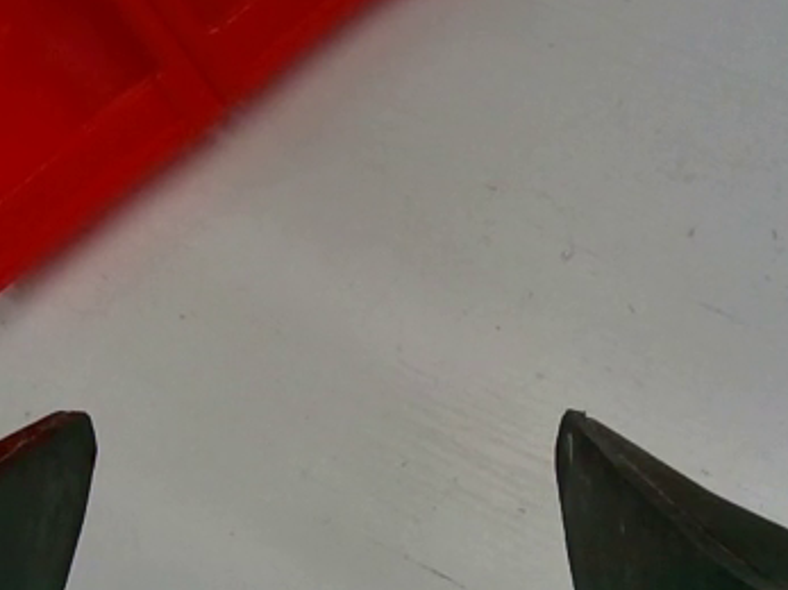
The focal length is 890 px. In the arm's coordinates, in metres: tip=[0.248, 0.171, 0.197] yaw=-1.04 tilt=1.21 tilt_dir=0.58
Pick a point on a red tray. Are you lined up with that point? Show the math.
Red tray: pixel (3, 19)
Going straight down, the gripper lands at: (406, 541)
Error right in the image ≈ -0.178 m
Error up in the image ≈ 0.230 m
Image right, in the arm's axes = (cos(yaw), sin(yaw)) = (cos(-1.04), sin(-1.04)) = (0.506, -0.862)
Image up, in the arm's axes = (-sin(yaw), cos(yaw)) = (0.862, 0.506)
Move = error right · image right + error up · image up = -0.178 · (0.506, -0.862) + 0.230 · (0.862, 0.506) = (0.108, 0.270) m
Goal = tip + move = (0.248, 0.171) + (0.108, 0.270) = (0.356, 0.441) m
Length of the move = √(0.108² + 0.270²) = 0.291 m
Lined up (within 0.02 m)? 0.291 ≥ 0.02, so no
